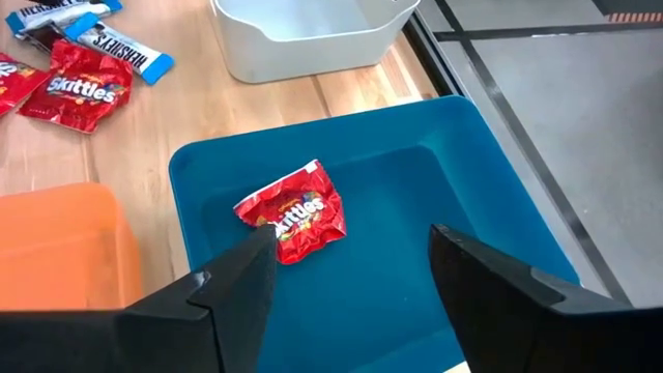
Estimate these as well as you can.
How far does the blue bin near x=487, y=207 lie from the point of view of this shot? Answer in m. Round it.
0.31m

What lateral offset do the fingertips have to make up to be aligned with the blue bin near x=487, y=207? Answer in m. Round it.
0.13m to the right

